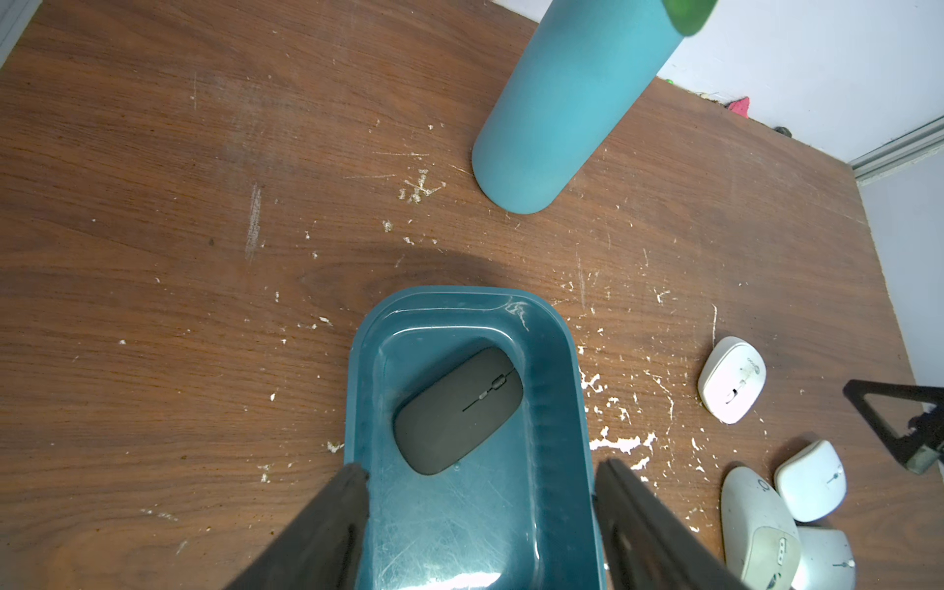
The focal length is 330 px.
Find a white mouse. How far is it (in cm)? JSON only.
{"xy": [732, 377], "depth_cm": 35.6}
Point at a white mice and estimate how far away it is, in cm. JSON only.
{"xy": [811, 474], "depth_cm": 36.5}
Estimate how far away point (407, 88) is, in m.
0.341
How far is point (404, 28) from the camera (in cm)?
35.9
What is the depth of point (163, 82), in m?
0.268
